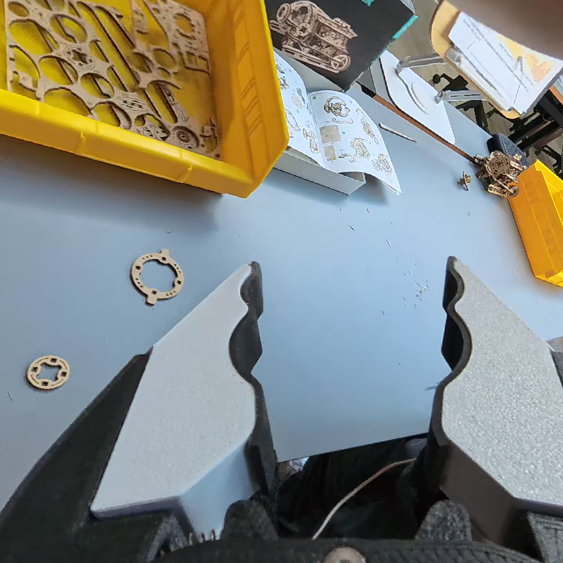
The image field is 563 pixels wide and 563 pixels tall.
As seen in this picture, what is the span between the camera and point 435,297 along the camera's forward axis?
1.883 ft

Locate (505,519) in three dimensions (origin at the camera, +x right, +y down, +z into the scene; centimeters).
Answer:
(3.6, 3.8, 5.5)

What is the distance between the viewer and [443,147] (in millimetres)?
818

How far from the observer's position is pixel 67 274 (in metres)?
0.320

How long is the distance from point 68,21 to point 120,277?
246 millimetres

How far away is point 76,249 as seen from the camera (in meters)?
0.331

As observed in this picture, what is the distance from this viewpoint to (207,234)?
0.398 meters

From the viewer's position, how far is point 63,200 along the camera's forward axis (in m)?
0.341

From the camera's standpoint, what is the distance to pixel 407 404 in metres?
0.449

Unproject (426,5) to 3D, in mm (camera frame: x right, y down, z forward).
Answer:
(1328, -2448, 3420)

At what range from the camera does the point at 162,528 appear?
0.062 metres

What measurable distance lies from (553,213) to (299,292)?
0.753 metres

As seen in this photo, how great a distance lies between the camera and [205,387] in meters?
0.086

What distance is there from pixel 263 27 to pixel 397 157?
352 mm

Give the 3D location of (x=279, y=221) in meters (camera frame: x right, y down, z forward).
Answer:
(0.005, -0.066, 0.457)
